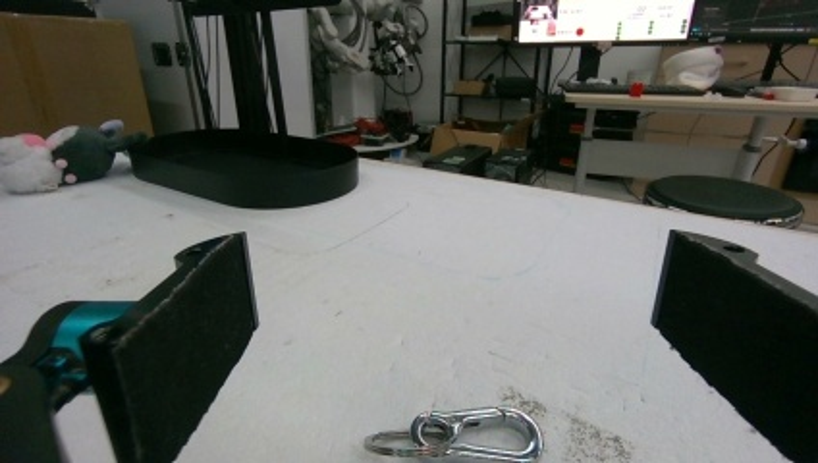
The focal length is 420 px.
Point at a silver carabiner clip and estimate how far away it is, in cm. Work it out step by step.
Location: (477, 435)
Endpoints: (377, 434), (541, 434)
Size in the image = 541 − 377 = 164 px
Actual size ≈ 6.0 cm
Distance from the camera = focal length × actual size ÷ size in the image = 420 × 6.0 ÷ 164 = 15.4 cm
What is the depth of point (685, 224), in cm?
34.8
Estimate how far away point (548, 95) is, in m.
2.873
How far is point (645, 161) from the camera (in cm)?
168.9
